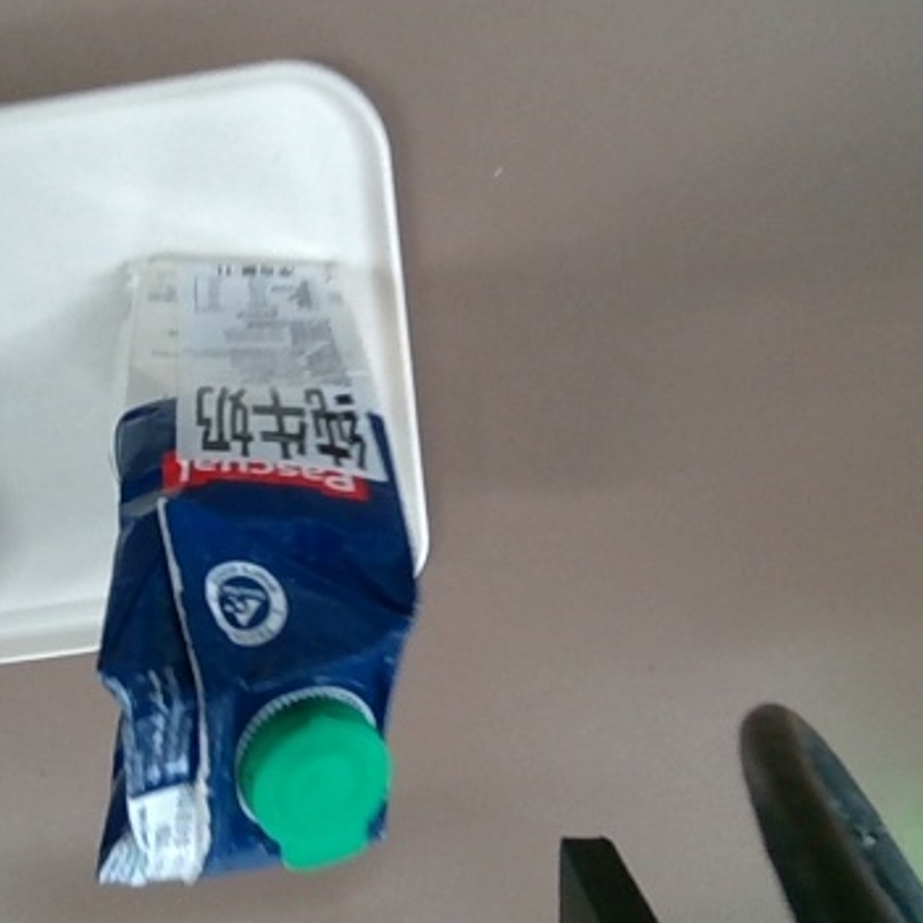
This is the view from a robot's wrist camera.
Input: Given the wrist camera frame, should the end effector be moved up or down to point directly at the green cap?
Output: Up.
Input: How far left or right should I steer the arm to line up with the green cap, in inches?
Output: Right: 0.4 in.
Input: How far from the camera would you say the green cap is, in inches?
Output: 6.5 in.
